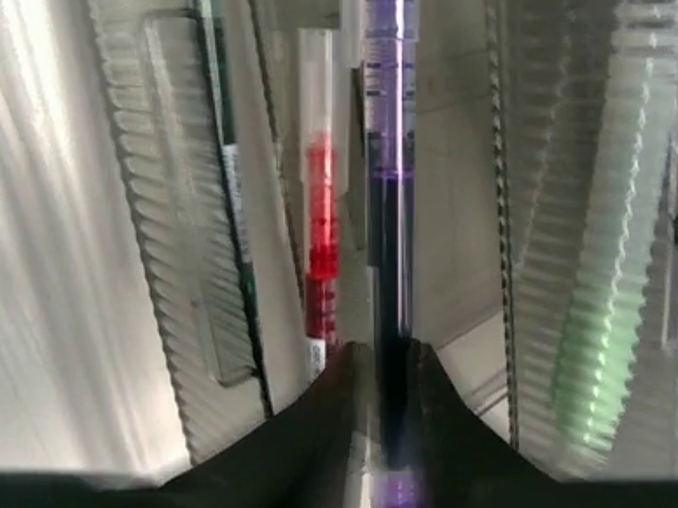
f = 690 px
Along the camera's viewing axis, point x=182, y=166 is 23.5 cm out.
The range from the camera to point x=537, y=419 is 18.5 cm.
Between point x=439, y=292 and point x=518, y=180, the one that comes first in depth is point x=518, y=180.
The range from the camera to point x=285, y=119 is 25.1 cm.
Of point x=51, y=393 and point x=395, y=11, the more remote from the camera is point x=51, y=393.
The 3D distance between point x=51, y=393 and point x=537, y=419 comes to 15.0 cm.
